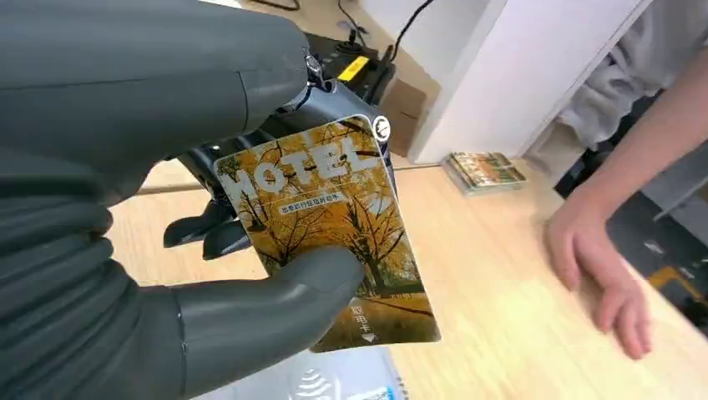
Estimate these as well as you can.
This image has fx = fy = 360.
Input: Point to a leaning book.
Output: Leaning book not found
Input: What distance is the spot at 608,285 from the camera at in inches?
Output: 14.0 inches
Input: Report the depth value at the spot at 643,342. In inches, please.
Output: 12.8 inches
